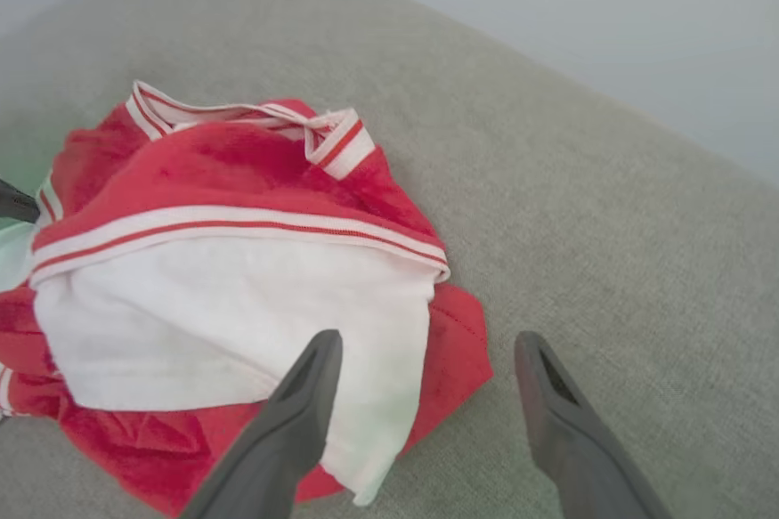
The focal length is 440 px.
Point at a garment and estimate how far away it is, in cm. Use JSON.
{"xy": [232, 238], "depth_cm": 16.7}
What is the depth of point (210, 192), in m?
0.176
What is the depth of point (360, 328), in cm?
15.8
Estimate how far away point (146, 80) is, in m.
0.320
